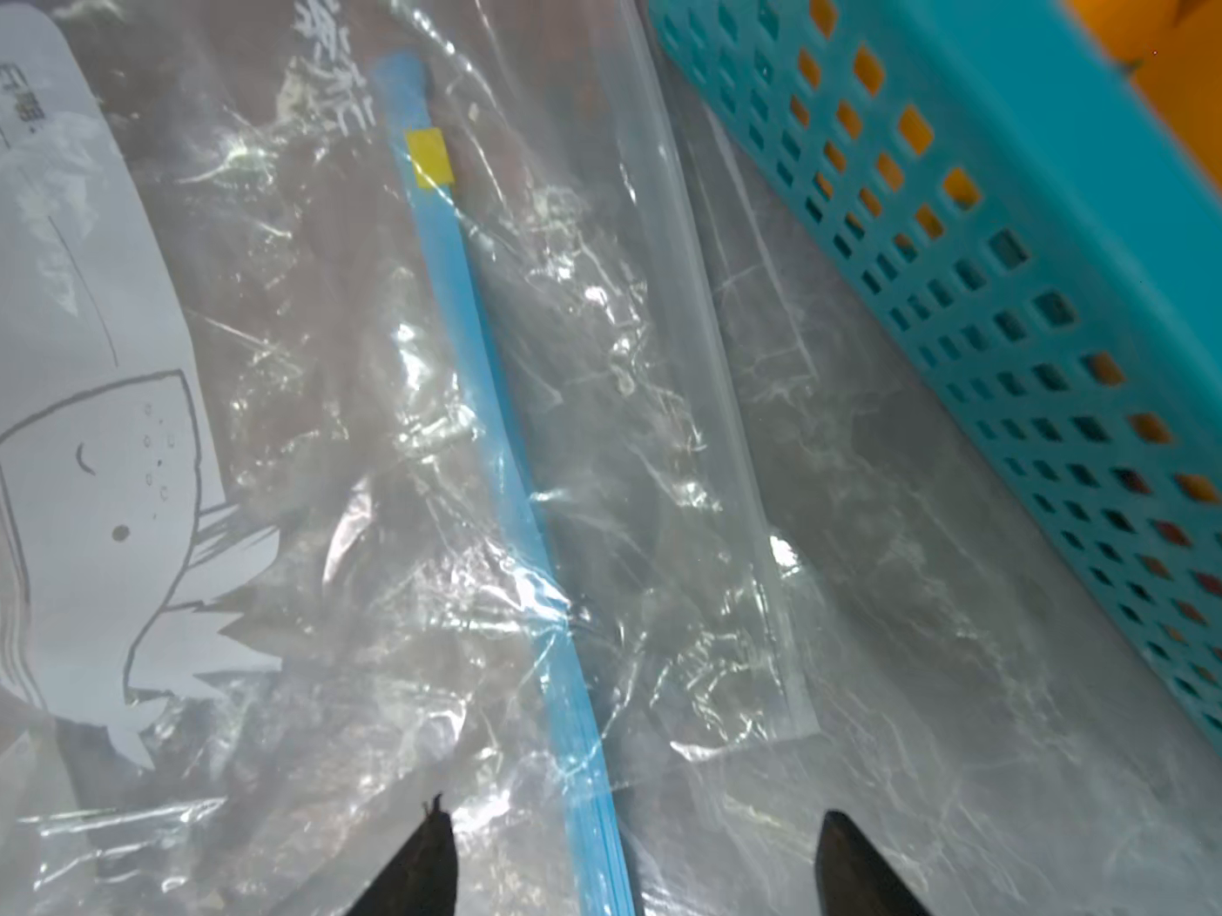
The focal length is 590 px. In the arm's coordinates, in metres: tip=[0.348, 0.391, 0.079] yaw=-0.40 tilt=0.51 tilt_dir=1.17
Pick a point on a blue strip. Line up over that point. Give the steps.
Blue strip: at (397, 74)
Going straight down, the gripper lands at: (641, 727)
Gap right in the image ≈ -0.066 m
Gap up in the image ≈ 0.161 m
Image right, in the arm's axes = (cos(yaw), sin(yaw)) = (cos(-0.40), sin(-0.40)) = (0.921, -0.389)
Image up, in the arm's axes = (-sin(yaw), cos(yaw)) = (0.389, 0.921)
Move = gap right * image right + gap up * image up = -0.066 * (0.921, -0.389) + 0.161 * (0.389, 0.921) = (0.002, 0.174) m
Goal = tip + move = (0.348, 0.391) + (0.002, 0.174) = (0.350, 0.565) m
Distance to move = sqrt(0.002^2 + 0.174^2) = 0.174 m
Already lined up (within 0.02 m)? 0.174 >= 0.02, so no
